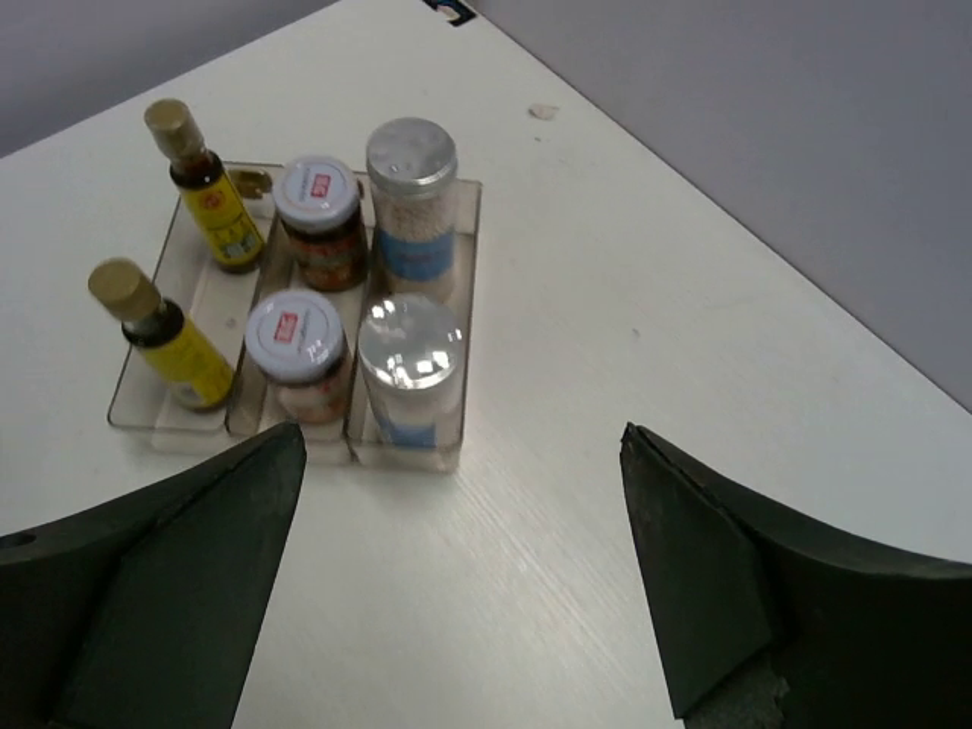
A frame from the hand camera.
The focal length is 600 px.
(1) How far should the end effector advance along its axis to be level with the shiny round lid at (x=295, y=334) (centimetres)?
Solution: About 17.6 cm
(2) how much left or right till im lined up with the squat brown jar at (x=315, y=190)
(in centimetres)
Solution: Left by 11.9 cm
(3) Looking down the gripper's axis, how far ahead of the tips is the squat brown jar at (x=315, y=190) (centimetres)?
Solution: About 28.9 cm
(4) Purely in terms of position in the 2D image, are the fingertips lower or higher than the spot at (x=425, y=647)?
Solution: Higher
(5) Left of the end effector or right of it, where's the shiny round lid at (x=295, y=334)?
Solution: Left
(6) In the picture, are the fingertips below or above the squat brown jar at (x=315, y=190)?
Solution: Below
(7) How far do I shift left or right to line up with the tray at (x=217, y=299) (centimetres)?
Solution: Left by 22.0 cm
